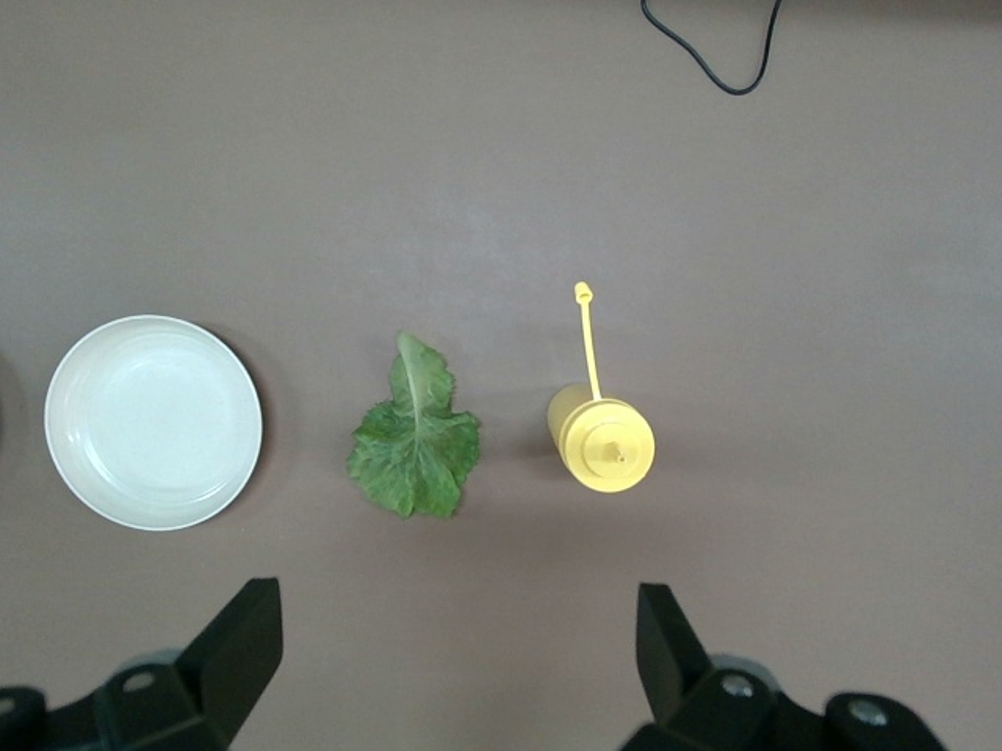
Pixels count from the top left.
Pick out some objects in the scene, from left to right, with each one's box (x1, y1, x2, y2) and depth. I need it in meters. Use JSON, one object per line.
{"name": "white plate", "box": [45, 316, 261, 530], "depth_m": 0.566}
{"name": "green leaf", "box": [348, 332, 481, 518], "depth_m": 0.558}

